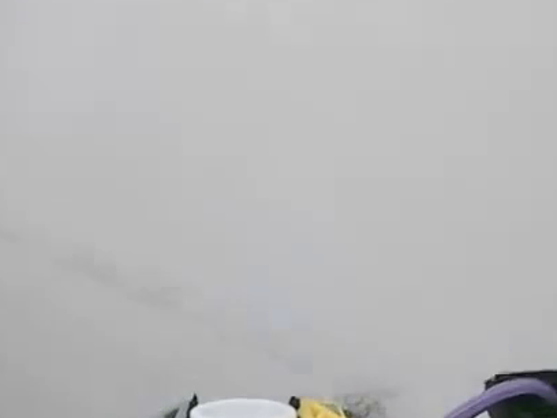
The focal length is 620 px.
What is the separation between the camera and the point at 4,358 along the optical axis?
96.7 cm

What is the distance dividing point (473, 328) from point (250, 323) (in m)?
0.27

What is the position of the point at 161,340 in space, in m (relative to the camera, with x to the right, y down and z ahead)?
(-0.160, 0.181, 0.841)

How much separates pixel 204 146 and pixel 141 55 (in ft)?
0.63

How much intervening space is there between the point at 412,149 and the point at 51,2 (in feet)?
2.21

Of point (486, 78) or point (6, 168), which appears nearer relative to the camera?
point (486, 78)

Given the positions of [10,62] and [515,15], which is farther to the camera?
[10,62]

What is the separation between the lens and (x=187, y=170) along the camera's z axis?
86.8 cm

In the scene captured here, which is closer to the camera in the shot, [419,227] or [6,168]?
[419,227]

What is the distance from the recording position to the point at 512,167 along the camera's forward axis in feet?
2.26

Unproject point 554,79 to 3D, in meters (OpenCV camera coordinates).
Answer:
(0.294, -0.137, 0.685)

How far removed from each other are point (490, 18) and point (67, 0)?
66.7cm

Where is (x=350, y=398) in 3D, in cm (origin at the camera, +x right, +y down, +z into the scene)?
(8.4, 22.2, 72.5)

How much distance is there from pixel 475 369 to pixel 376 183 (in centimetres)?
23.6

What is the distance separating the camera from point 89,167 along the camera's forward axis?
3.116 ft

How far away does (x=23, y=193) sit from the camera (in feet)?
3.30

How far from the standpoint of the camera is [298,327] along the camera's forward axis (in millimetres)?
759

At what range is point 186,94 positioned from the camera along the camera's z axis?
0.89 metres

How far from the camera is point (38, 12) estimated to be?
1.05 meters

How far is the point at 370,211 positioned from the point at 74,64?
55.7 centimetres

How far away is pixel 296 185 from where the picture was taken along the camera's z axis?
2.594ft
